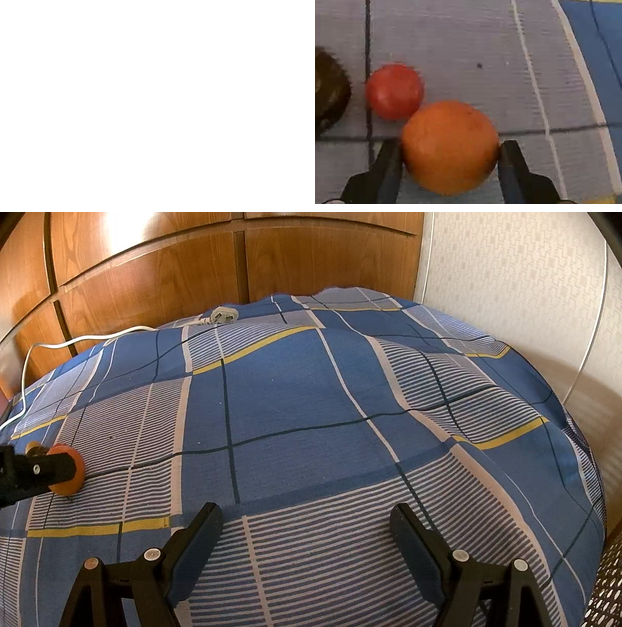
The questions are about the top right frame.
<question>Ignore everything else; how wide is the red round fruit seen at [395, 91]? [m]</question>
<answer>0.025 m</answer>
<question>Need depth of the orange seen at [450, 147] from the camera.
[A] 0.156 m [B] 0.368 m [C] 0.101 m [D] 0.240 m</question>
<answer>[C] 0.101 m</answer>
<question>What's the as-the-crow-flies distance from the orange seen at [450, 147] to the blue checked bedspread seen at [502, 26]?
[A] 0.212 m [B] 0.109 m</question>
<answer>[B] 0.109 m</answer>
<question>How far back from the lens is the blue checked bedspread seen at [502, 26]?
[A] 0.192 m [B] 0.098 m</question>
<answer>[A] 0.192 m</answer>
